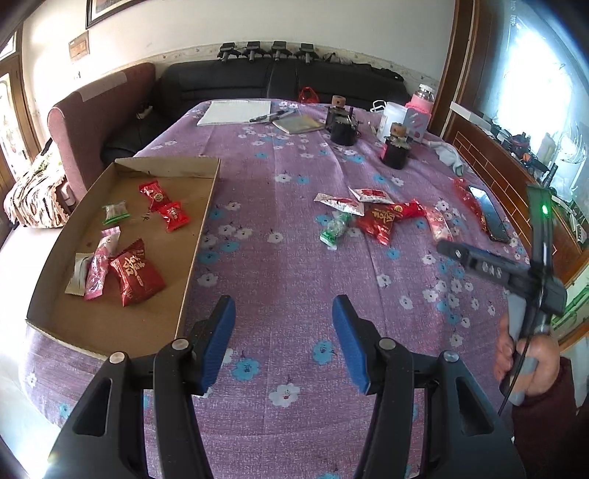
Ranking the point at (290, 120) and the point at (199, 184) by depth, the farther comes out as the point at (290, 120).
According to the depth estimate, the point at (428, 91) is 43.9 centimetres from the camera.
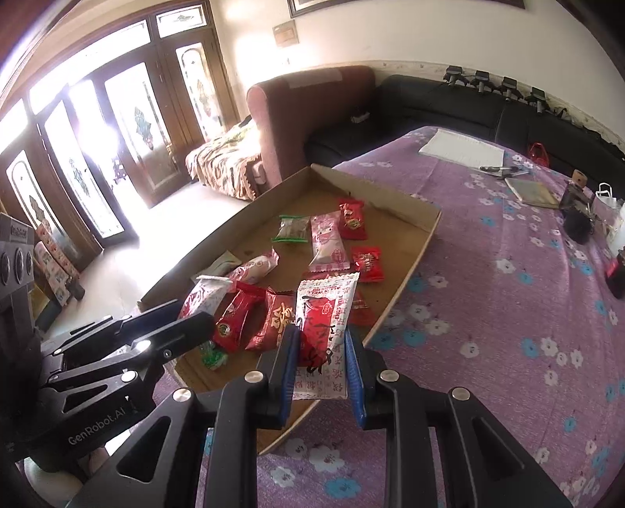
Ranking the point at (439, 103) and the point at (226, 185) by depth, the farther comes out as the point at (226, 185).
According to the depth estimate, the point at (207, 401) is 6.9 centimetres from the camera.
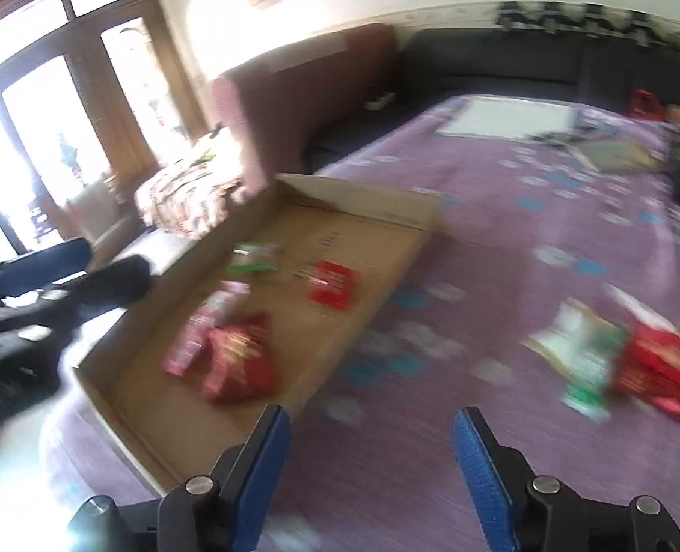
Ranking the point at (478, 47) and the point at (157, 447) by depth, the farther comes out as the point at (478, 47).
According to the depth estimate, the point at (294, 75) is 129.6 centimetres from the camera.
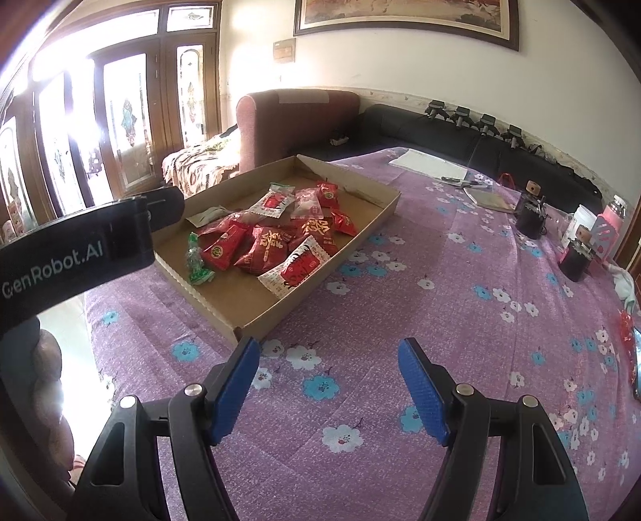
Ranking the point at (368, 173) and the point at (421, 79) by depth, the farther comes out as the point at (421, 79).
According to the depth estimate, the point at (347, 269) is 26.1 centimetres from the camera.
